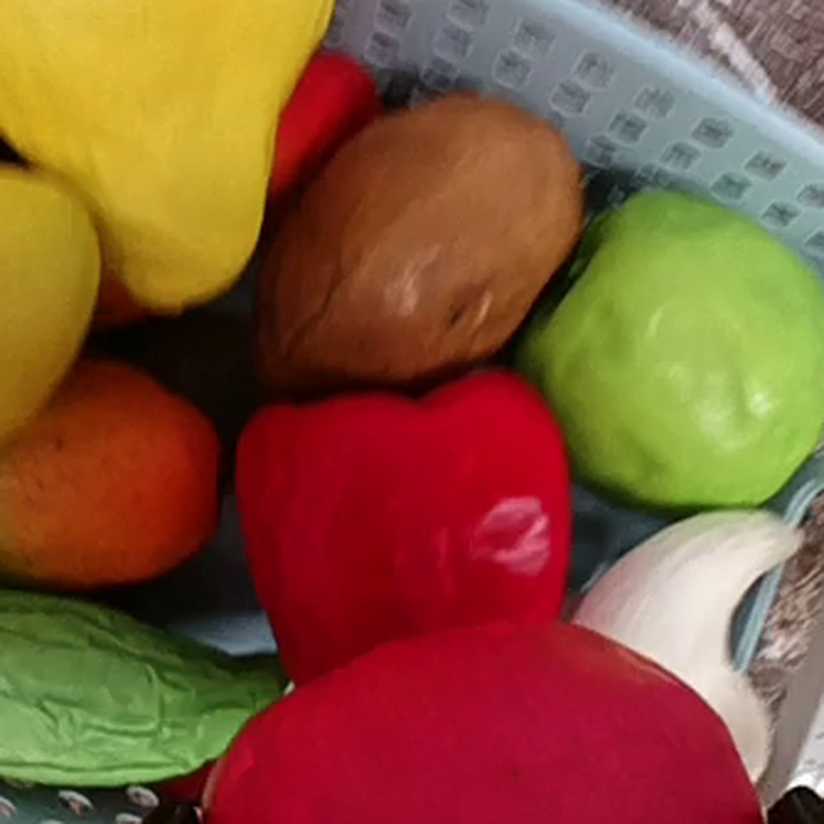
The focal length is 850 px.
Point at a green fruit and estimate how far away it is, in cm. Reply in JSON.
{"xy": [685, 357], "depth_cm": 16.9}
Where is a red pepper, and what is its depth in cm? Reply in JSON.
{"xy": [397, 515], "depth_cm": 15.5}
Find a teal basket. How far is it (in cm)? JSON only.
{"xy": [446, 13], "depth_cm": 17.0}
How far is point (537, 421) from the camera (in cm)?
17.1
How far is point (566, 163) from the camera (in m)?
0.181
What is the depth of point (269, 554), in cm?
15.7
